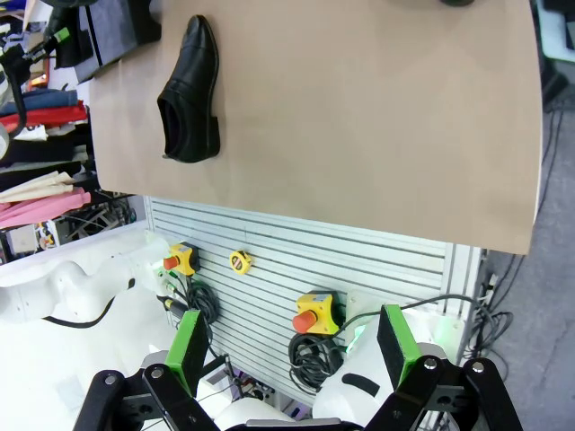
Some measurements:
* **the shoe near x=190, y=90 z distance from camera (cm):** 49.9
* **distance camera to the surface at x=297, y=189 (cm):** 50.2
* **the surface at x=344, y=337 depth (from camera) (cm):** 67.5
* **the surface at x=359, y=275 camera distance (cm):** 63.0
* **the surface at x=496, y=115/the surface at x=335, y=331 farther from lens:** surface at x=335, y=331
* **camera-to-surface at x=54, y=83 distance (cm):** 440.6
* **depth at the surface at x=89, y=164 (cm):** 174.9
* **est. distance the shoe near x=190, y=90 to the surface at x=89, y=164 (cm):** 165.1
